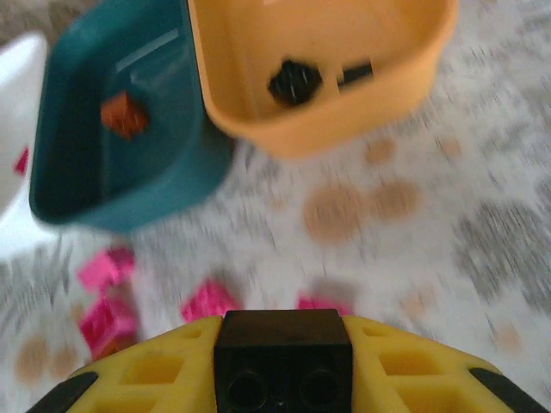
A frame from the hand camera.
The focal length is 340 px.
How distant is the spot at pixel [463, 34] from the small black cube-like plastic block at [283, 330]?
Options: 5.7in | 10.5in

10.5in

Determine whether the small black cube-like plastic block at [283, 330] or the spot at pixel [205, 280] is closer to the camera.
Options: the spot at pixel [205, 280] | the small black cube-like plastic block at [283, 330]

the small black cube-like plastic block at [283, 330]

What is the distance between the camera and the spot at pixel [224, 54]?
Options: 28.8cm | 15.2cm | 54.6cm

28.8cm

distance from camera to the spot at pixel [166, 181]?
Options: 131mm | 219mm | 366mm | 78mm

219mm

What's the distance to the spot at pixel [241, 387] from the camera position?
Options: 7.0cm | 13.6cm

7.0cm

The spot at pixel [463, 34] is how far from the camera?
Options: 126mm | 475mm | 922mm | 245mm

245mm

